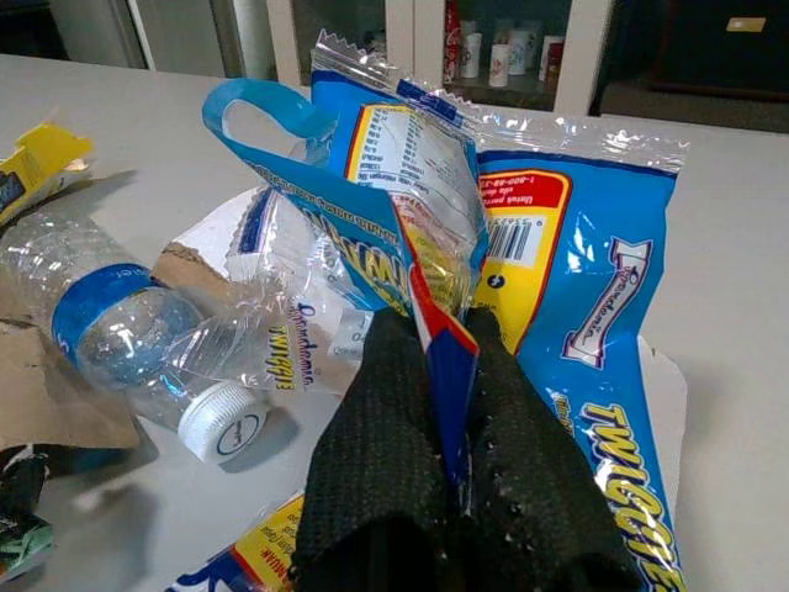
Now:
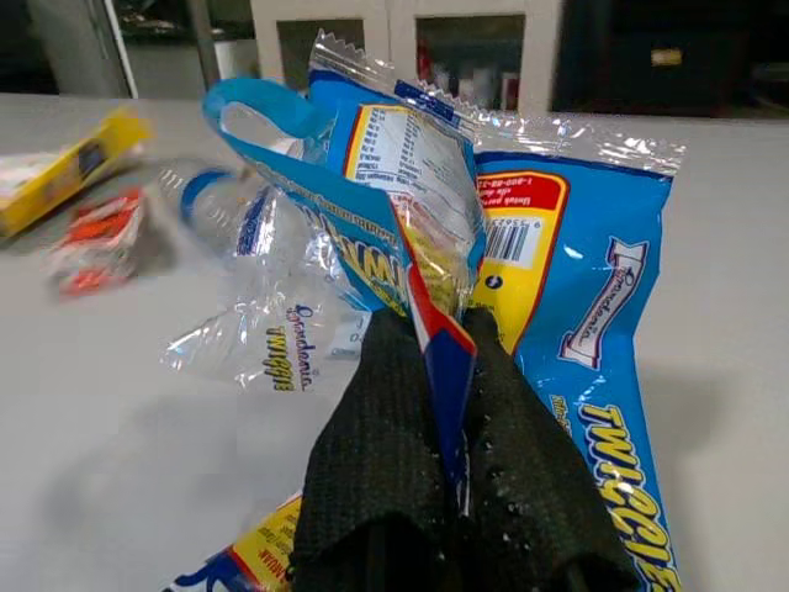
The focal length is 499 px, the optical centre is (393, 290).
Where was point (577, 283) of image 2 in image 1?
moved
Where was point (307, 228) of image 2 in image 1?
moved
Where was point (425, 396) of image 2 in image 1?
on the gripper
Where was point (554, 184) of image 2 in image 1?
moved
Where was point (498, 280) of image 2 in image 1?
moved
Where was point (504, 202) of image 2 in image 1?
moved
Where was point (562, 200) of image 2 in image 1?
moved
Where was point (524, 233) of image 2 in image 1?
moved
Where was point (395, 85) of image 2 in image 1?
moved
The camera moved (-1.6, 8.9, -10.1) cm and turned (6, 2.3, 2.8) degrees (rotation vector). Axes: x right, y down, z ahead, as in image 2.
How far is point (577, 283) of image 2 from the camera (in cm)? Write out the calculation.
In image 1: it moved, so can't triangulate
Depth ≈ 11.7 cm
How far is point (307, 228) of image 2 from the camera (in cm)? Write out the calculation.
In image 1: it moved, so can't triangulate
Depth ≈ 11.1 cm
